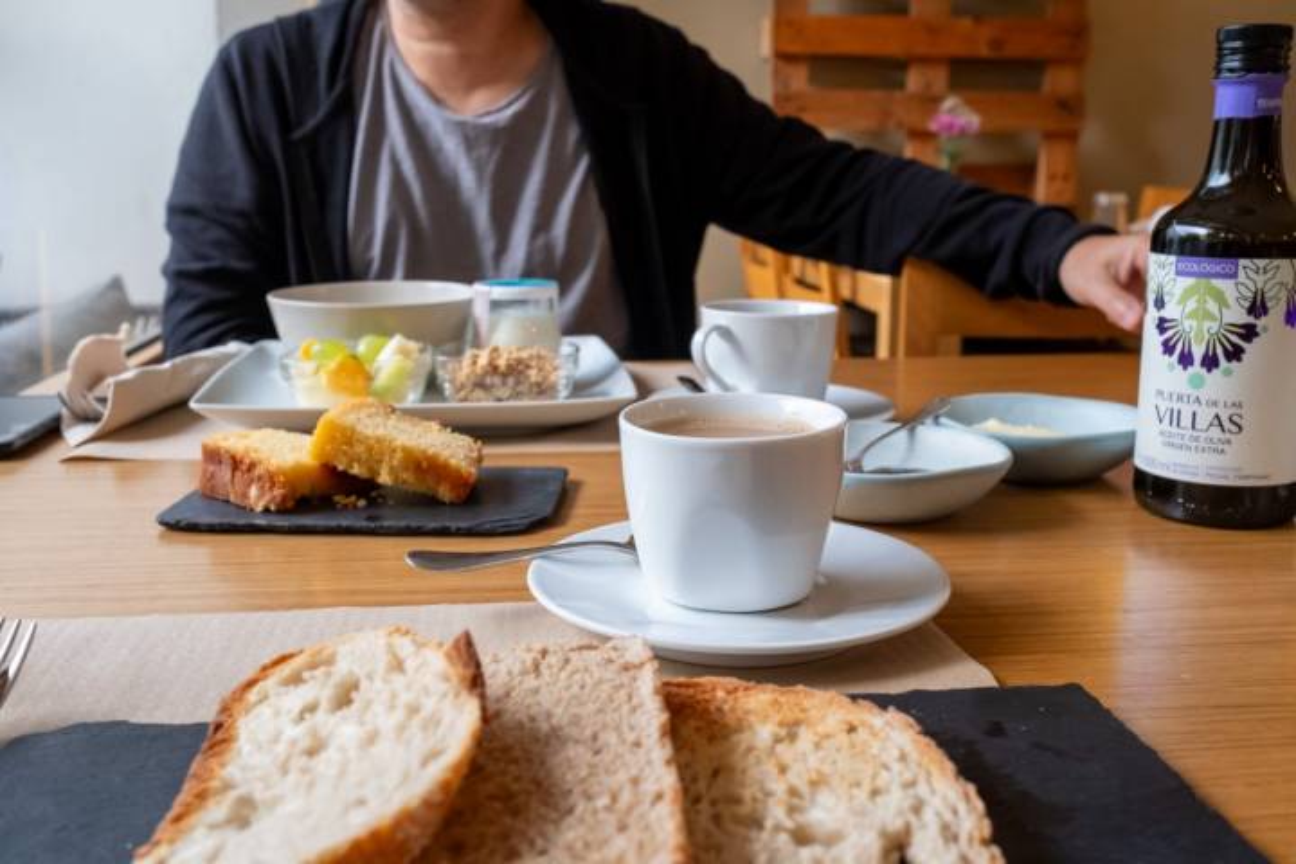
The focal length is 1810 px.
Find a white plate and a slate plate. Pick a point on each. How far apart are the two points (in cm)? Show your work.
White plate: at (279, 405), depth ≈ 98.8 cm
Slate plate: at (395, 512), depth ≈ 81.8 cm
Difference across the image ≈ 10.0 cm
Depth difference = 98.8 - 81.8 = 17.0 cm
Total distance = √(difference across the image² + depth difference²) = √(10.0² + 17.0²) = 19.7 cm
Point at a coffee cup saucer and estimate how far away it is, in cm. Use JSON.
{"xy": [769, 638], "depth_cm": 63.5}
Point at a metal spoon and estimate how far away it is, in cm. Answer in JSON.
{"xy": [508, 555], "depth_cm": 70.8}
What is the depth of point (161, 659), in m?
0.647
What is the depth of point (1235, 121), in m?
0.756
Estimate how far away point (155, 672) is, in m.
0.638
